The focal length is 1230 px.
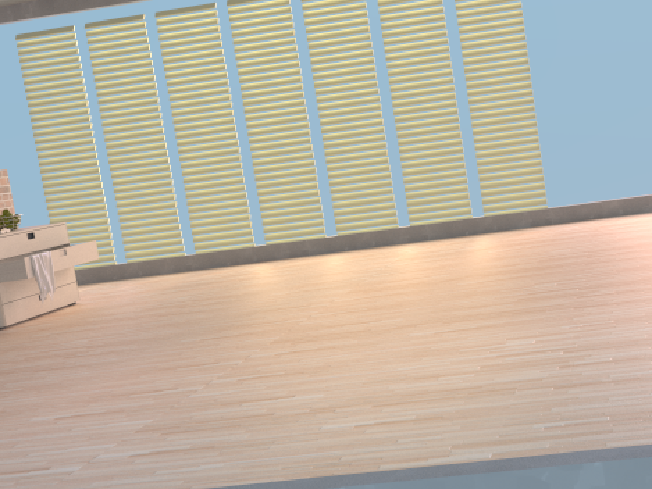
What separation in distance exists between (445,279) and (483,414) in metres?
3.69

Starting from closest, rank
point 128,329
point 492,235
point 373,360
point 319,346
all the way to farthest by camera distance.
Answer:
point 373,360 < point 319,346 < point 128,329 < point 492,235

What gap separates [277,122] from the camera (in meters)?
10.6

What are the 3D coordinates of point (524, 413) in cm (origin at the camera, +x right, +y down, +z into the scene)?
(59, 50, 362)

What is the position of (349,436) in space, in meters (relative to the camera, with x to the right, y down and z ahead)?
(0.07, 0.58, 3.69)

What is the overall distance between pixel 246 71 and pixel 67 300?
104 inches

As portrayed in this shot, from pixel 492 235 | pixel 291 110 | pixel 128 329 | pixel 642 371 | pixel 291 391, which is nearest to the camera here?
pixel 642 371

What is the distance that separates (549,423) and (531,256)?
4569 millimetres

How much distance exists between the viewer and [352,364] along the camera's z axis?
4.93m

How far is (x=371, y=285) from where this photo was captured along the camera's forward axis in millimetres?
7662

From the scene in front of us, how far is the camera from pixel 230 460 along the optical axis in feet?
11.9

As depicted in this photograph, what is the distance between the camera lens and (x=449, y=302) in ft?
20.8

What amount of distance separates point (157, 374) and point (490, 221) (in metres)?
5.30

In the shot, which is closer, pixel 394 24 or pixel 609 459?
pixel 609 459

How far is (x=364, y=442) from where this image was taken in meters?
3.59

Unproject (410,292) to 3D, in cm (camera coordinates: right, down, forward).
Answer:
(48, 27, 701)

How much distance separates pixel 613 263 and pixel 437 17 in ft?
12.9

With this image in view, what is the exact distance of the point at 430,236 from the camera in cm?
1040

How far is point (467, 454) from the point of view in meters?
3.25

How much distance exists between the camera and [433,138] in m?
10.3

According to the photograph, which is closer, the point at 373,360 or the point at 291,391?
the point at 291,391

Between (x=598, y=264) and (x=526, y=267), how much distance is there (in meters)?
0.54

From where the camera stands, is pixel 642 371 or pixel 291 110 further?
pixel 291 110
